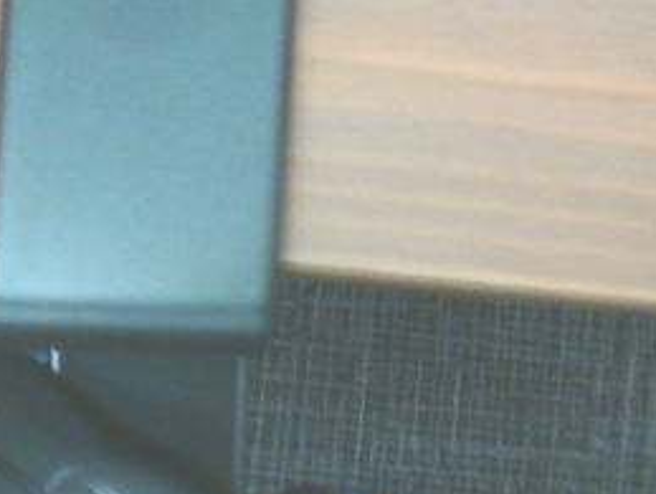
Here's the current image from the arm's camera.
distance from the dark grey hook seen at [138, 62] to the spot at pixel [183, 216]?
21 mm

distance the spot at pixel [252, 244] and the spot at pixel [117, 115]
24 mm

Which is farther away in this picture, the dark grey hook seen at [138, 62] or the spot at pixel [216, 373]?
the spot at pixel [216, 373]

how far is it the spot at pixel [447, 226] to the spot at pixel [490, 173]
9 mm

